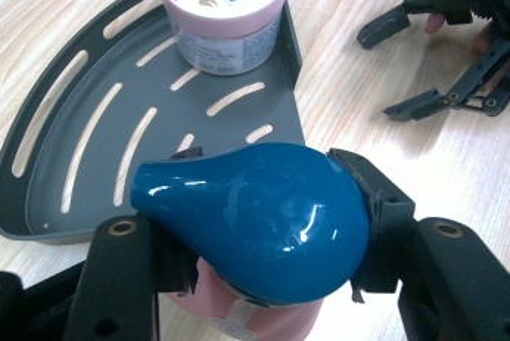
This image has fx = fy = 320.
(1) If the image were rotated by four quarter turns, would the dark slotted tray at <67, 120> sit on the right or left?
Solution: Left.
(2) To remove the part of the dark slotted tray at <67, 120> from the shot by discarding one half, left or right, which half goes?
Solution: Left.
